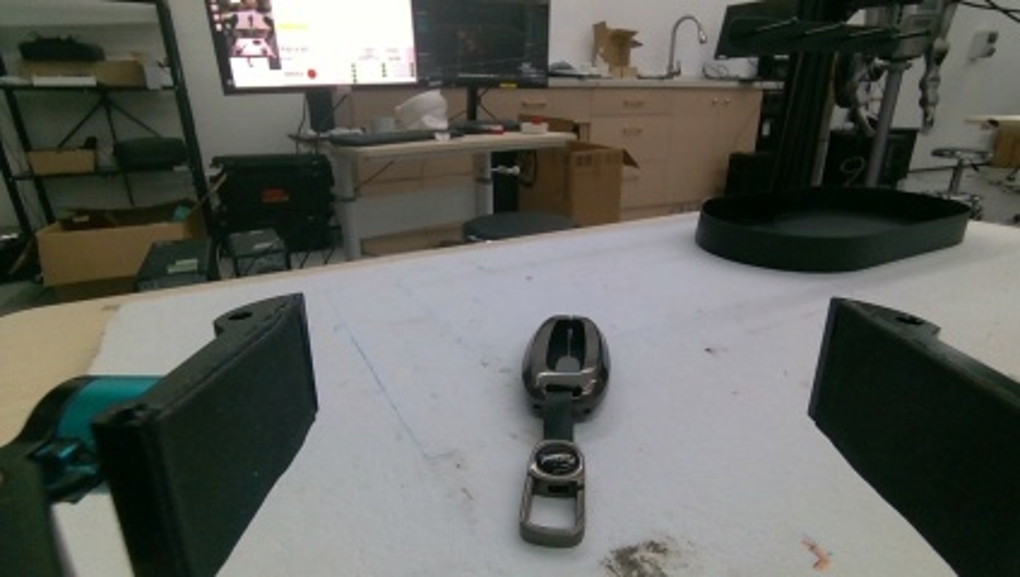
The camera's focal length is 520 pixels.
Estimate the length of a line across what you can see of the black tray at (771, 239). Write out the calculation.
Real size ≈ 25.0 cm
Edge pixels: (698, 229), (963, 229)
Size in pixels = 963 − 698 = 265 px
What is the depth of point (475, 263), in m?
0.443
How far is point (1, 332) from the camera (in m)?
0.346
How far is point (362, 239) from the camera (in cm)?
203.8
